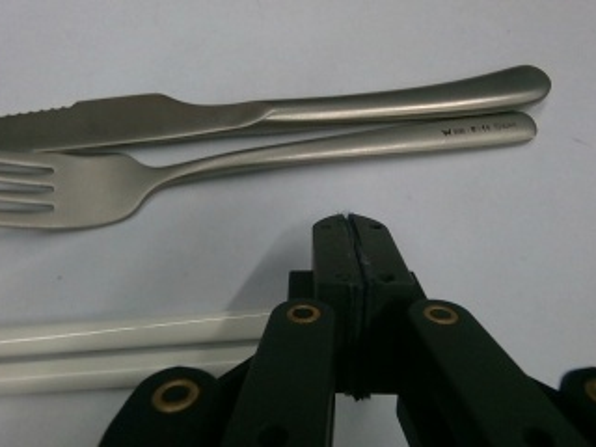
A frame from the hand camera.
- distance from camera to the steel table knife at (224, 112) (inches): 5.2
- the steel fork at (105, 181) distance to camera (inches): 4.7
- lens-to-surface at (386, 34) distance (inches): 6.1
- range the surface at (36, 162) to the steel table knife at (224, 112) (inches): 2.2
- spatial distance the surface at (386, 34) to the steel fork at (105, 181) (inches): 4.5
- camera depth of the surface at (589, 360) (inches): 4.5
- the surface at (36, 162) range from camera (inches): 4.6
